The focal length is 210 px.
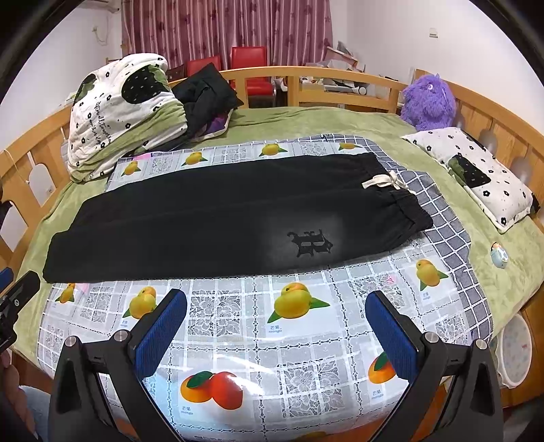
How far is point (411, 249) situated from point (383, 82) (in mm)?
1141

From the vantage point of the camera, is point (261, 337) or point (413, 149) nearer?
point (261, 337)

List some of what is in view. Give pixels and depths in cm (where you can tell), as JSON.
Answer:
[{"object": "small round trinket", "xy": [499, 255]}, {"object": "purple plush toy", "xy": [427, 102], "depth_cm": 74.7}, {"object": "wooden rail", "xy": [340, 77], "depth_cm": 88.5}, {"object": "cream drawstring bow", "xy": [386, 181], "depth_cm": 44.3}, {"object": "grey checked sheet", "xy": [445, 221], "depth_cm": 38.4}, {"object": "dark emblem", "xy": [310, 242], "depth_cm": 34.8}]

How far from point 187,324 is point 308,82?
74.95 inches

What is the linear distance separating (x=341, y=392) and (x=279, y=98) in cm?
196.9

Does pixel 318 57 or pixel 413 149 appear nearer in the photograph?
pixel 413 149

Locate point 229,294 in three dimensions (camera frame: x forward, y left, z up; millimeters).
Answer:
(304, 71, -96)

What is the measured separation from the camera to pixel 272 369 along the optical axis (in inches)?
8.85

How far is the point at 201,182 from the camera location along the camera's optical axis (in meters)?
0.49

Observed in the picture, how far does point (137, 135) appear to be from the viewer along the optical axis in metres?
0.58

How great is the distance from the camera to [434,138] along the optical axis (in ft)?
2.25

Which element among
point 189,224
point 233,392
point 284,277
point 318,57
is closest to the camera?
point 233,392

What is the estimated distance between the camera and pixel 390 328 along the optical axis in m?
0.08

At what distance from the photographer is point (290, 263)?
324 millimetres

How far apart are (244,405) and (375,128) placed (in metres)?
1.13

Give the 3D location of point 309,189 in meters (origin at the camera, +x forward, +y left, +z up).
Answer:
(0.462, -0.074, 0.095)

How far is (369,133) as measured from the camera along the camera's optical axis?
810 mm

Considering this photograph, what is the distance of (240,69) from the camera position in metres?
0.82
